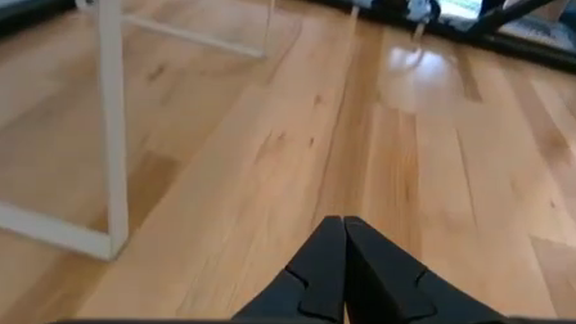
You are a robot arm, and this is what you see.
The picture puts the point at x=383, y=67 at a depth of 544 millimetres.
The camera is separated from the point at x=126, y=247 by 247 millimetres.
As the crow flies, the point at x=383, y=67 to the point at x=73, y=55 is 360 millimetres.
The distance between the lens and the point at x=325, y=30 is 618 millimetres.
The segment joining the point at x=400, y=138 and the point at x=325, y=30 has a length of 280 millimetres.
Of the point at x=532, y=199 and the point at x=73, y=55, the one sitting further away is the point at x=73, y=55.
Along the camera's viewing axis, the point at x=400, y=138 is 404 millimetres out.
